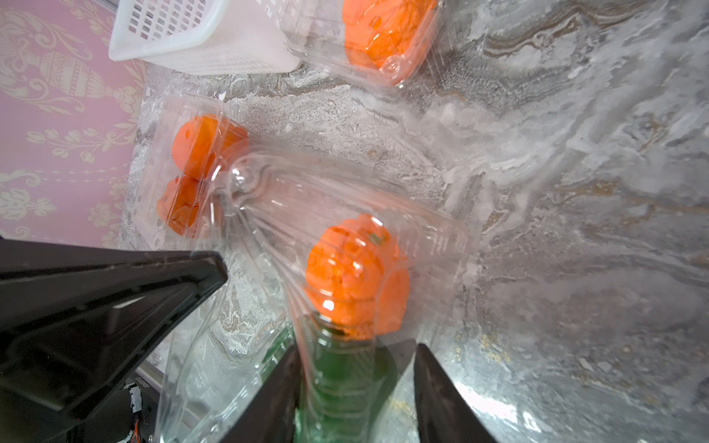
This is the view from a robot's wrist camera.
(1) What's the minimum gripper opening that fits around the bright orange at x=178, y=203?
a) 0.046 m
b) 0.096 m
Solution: a) 0.046 m
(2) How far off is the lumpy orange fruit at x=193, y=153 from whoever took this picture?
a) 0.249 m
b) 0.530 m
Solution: a) 0.249 m
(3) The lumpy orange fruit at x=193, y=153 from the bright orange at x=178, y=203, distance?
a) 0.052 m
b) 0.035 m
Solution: a) 0.052 m
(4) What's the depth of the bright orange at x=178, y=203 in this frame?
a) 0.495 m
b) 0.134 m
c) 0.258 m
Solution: c) 0.258 m
